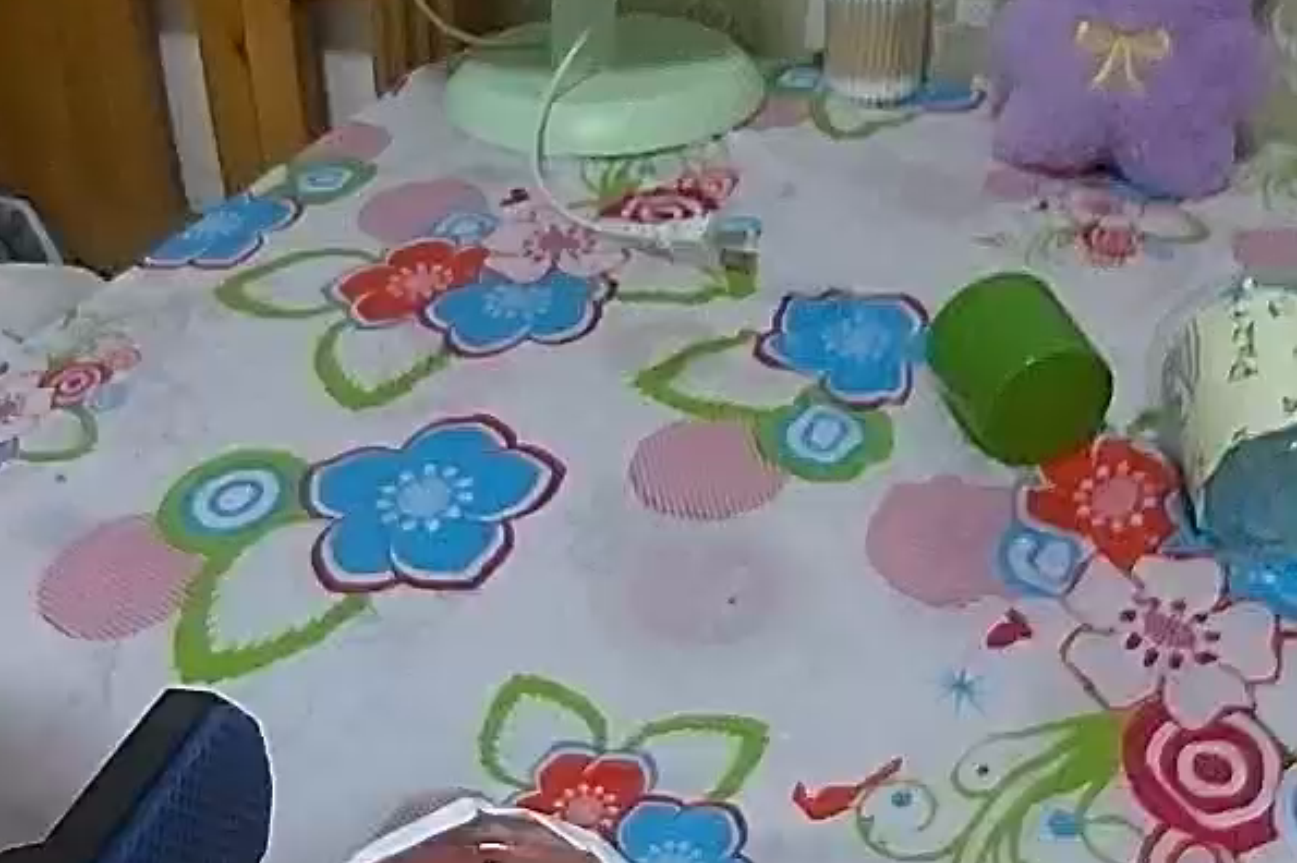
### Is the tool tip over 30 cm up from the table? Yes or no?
No.

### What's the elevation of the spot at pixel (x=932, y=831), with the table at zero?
0.0 cm.

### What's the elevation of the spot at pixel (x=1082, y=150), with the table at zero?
1.7 cm.

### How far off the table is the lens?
27.0 cm.

